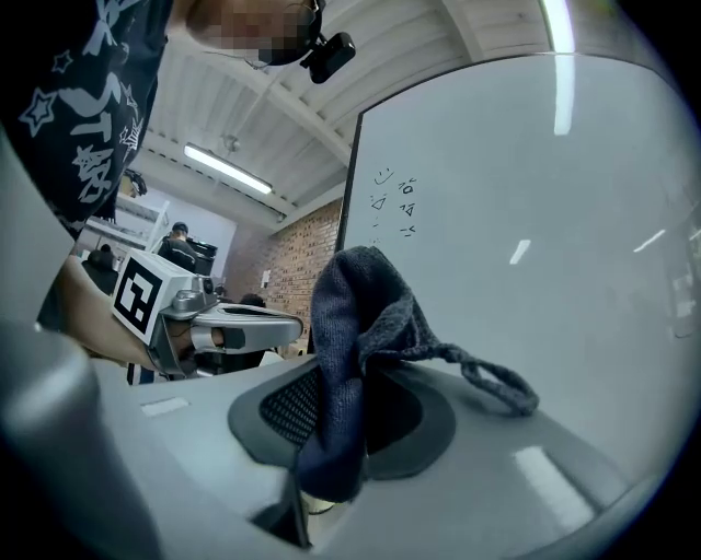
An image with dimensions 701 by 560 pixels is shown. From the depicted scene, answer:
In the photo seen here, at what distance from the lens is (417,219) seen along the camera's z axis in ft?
0.692

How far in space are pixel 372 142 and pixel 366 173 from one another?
0.349ft

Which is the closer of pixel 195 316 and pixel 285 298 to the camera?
pixel 195 316

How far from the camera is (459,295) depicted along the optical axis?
6.26 inches

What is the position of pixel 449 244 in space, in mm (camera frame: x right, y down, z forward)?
(124, -37, 177)

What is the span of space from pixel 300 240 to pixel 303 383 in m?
2.333

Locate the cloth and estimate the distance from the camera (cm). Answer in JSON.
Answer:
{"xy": [354, 327], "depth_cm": 8.5}

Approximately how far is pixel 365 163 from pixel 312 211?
2.116 m

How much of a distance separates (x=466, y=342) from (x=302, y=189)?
2.785m

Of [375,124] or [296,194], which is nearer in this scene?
[375,124]

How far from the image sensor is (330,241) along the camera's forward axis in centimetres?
179.6

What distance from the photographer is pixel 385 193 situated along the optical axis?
10.24 inches

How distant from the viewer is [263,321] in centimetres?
15.1

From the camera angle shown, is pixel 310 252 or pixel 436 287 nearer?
pixel 436 287

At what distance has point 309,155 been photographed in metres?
1.776

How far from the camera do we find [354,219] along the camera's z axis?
0.291 meters

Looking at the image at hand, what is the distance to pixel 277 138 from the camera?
1515mm

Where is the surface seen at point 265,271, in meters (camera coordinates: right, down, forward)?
(-1.433, -0.065, 2.812)

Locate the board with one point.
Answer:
(527,218)
